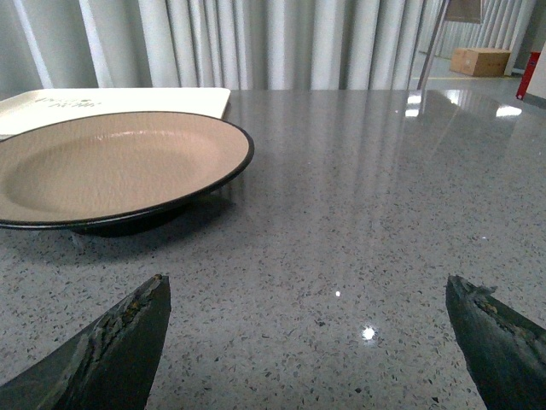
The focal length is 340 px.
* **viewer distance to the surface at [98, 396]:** 0.07m
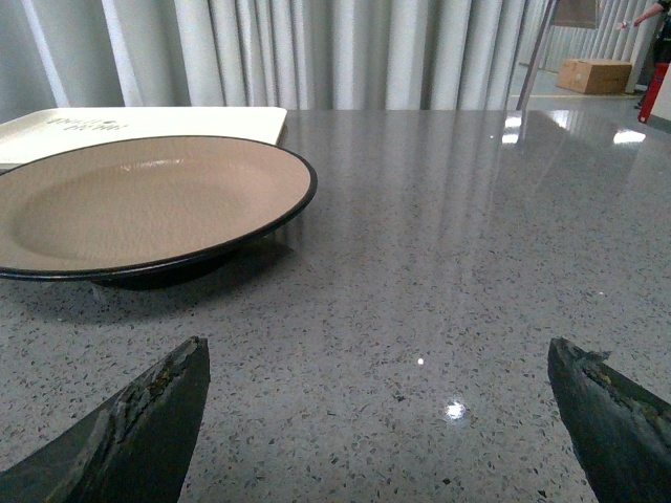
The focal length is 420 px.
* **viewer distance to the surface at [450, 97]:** 0.71m
